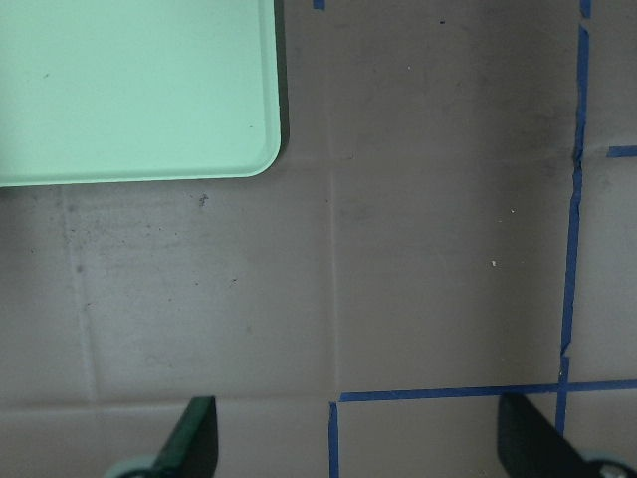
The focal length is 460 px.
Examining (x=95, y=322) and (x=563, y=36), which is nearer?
(x=563, y=36)

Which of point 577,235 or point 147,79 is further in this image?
point 577,235

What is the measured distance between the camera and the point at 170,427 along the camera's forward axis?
48.7 cm

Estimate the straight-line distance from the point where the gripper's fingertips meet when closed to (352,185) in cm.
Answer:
30.0

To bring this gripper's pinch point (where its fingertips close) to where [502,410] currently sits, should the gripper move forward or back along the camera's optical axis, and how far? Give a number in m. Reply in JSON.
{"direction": "back", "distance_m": 0.019}

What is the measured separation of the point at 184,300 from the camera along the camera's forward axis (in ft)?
1.507

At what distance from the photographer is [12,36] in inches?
15.88

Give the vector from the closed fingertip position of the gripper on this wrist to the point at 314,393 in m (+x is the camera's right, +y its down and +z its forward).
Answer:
(-0.018, 0.103, 0.322)

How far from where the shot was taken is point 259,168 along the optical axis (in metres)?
0.431

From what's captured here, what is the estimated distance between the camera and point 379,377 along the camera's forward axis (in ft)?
1.576

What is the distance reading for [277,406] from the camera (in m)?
0.485

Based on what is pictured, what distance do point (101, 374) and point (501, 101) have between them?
1.563ft

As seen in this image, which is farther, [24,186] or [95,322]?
[95,322]

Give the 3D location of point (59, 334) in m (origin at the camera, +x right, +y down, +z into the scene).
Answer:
(-0.262, 0.094, 0.463)

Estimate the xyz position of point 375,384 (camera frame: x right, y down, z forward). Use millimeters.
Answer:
(58, 151, 482)

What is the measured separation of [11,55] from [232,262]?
0.268 m

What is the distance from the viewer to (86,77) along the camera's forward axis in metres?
0.412

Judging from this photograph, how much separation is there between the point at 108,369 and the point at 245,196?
22.9 cm

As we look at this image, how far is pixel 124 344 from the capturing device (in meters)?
0.467

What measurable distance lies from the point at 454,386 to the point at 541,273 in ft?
0.482

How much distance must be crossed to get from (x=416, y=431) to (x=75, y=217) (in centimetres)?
41.0

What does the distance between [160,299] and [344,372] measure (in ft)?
0.659

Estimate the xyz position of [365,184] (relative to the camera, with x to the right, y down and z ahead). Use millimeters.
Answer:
(44, -53, 439)

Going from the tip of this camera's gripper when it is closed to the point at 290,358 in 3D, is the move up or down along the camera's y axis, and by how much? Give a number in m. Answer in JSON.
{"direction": "down", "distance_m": 0.064}

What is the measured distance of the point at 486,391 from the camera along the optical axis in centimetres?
48.6
